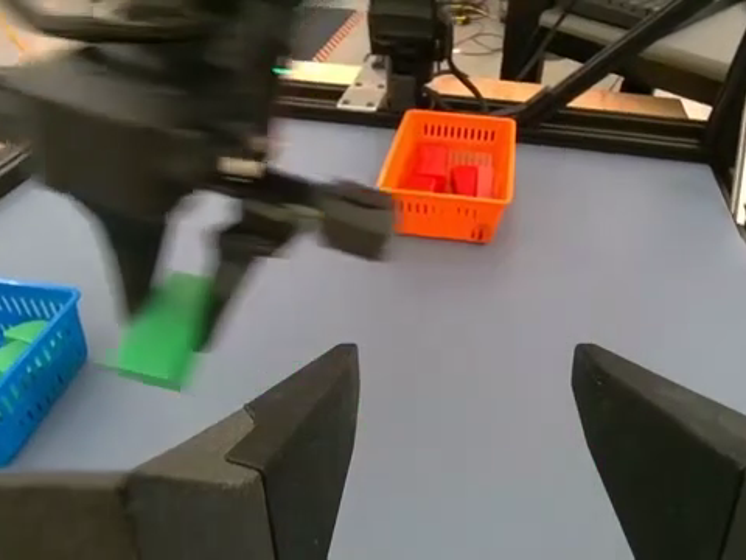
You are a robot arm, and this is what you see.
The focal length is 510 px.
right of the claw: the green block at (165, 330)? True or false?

false

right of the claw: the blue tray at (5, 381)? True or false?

false

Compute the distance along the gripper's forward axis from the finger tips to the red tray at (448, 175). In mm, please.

Roughly 428 millimeters ahead of the tips.

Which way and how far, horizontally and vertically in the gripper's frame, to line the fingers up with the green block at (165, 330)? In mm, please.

Shift 131 millimeters left and 45 millimeters down.

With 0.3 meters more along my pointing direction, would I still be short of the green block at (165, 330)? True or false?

false

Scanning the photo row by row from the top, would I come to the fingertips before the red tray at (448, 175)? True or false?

False.

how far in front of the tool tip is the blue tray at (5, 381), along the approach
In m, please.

0.147 meters in the pointing direction.

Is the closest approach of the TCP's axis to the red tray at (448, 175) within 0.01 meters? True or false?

false

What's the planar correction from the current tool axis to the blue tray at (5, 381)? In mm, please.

It's 244 millimeters left and 91 millimeters down.

